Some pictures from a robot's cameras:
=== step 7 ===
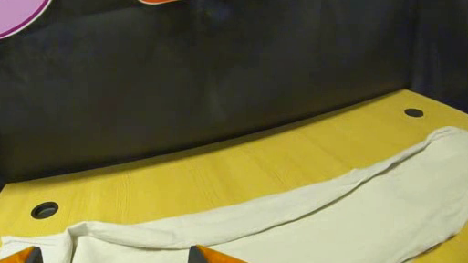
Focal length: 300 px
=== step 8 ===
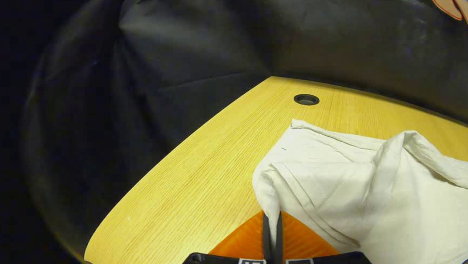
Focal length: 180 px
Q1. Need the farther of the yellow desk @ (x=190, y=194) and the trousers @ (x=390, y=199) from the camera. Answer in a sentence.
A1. Of the yellow desk @ (x=190, y=194) and the trousers @ (x=390, y=199), the one farther from the camera is the yellow desk.

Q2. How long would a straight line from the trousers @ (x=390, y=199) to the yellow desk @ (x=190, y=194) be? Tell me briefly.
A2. Straight-line distance, the trousers @ (x=390, y=199) to the yellow desk @ (x=190, y=194): 20.6 cm.

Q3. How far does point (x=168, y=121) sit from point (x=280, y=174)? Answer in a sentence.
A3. The actual distance between point (x=280, y=174) and point (x=168, y=121) is close to 53.0 cm.

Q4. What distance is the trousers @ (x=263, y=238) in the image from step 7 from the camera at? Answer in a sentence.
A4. The picture puts the trousers @ (x=263, y=238) in the image from step 7 at a depth of 33.1 cm.

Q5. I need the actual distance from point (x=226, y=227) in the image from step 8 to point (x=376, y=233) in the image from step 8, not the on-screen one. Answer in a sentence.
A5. The distance from point (x=226, y=227) in the image from step 8 to point (x=376, y=233) in the image from step 8 is 13.6 cm.

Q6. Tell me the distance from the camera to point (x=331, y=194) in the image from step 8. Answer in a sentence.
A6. Point (x=331, y=194) in the image from step 8 is at a depth of 13.2 cm.

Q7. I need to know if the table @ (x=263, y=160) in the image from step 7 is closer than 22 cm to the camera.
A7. no

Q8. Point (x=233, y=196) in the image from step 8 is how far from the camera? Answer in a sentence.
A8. Point (x=233, y=196) in the image from step 8 appears at a camera distance of 16.7 cm.

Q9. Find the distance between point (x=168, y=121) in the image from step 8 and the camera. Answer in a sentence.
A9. Point (x=168, y=121) in the image from step 8 has a depth from the camera of 60.1 cm.

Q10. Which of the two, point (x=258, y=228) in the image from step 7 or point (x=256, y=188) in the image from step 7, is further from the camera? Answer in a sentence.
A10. Comparing point (x=258, y=228) in the image from step 7 with point (x=256, y=188) in the image from step 7, the object at greater depth is point (x=256, y=188) in the image from step 7.

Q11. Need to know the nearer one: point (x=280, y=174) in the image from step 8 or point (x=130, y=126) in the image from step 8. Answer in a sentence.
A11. Point (x=280, y=174) in the image from step 8 and point (x=130, y=126) in the image from step 8 differ in depth, and the closer of them is point (x=280, y=174) in the image from step 8.

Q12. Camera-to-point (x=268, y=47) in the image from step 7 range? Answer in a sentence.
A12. From the lens, point (x=268, y=47) in the image from step 7 is about 53.2 cm away.

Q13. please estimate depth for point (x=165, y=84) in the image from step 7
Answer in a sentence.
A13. The depth at point (x=165, y=84) in the image from step 7 is 48.3 cm.

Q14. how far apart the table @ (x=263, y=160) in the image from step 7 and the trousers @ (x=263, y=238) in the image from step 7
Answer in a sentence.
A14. In the real scene, the table @ (x=263, y=160) in the image from step 7 and the trousers @ (x=263, y=238) in the image from step 7 are separated by 22.2 cm, point to point.

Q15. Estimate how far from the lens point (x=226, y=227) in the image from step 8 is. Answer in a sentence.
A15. The camera sees point (x=226, y=227) in the image from step 8 at a depth of 13.7 cm.

